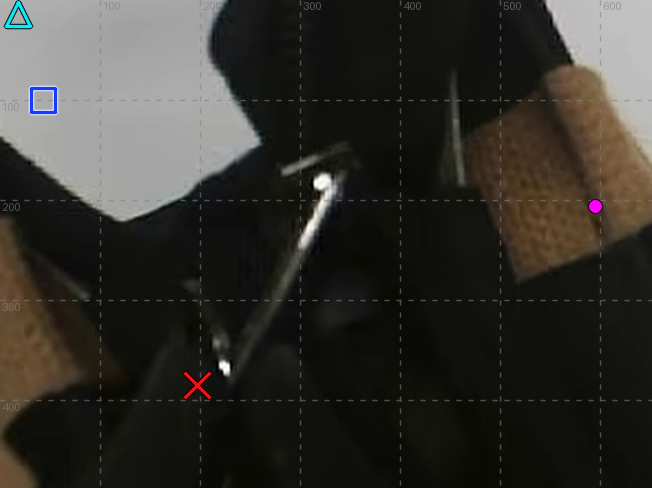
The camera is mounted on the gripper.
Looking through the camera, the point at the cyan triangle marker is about 13.8 inches away.
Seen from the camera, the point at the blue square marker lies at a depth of 13.6 inches.
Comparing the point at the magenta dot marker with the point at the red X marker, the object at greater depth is the point at the magenta dot marker.
